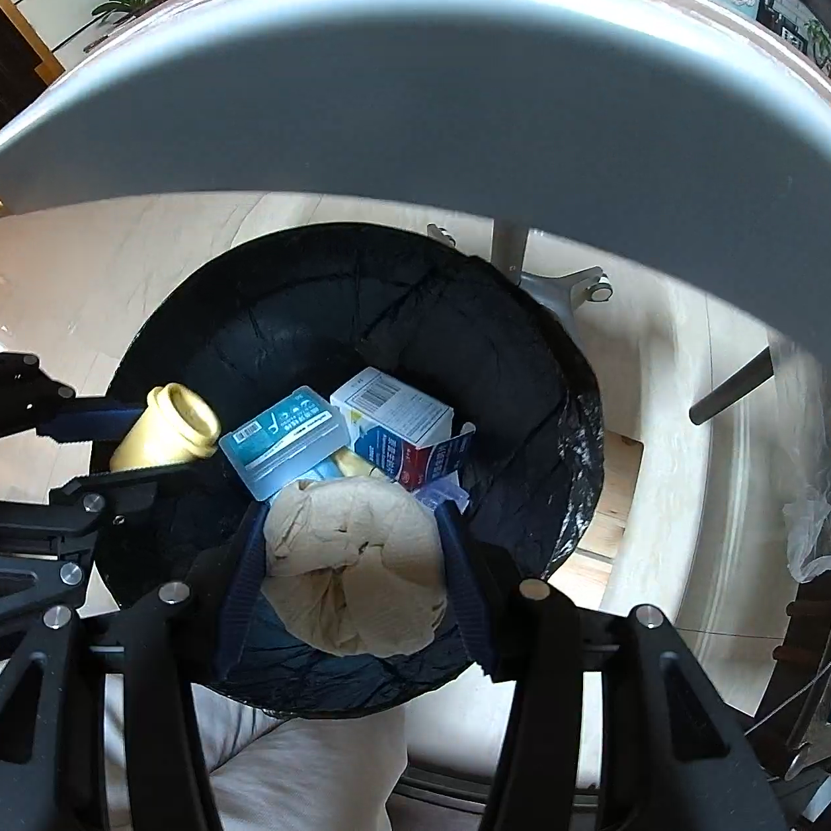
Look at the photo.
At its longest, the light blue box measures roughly 8.1 centimeters.
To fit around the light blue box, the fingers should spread 5.2 centimeters.
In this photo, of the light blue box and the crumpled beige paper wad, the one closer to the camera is the crumpled beige paper wad.
